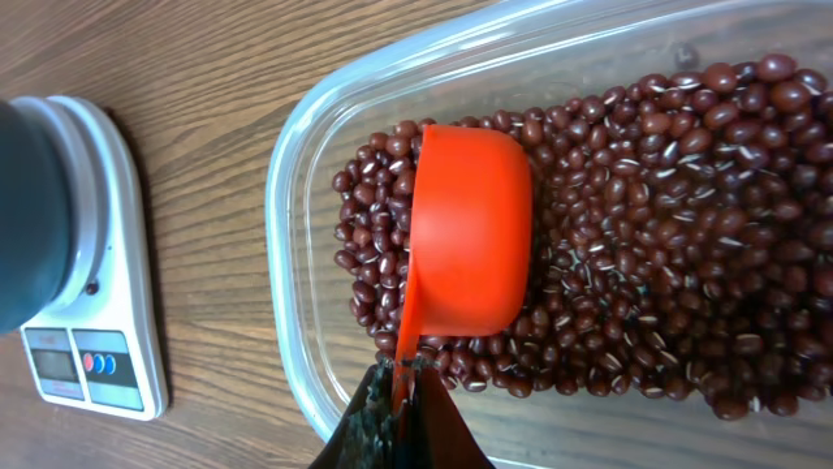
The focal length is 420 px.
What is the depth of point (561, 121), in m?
0.13
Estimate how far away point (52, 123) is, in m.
0.25
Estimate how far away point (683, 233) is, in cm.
12.0
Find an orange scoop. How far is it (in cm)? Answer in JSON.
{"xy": [473, 189], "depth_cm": 10.9}
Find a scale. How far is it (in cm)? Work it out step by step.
Position in the image: (91, 344)
Opposite edges: (59, 97), (100, 412)
Span in pixels = sqrt((100 - 59)**2 + (412 - 97)**2) = 318 px
Real span ~ 21.6 cm
Distance from the camera = focal length * real span / span in pixels = 420 * 21.6 / 318 = 28.5 cm
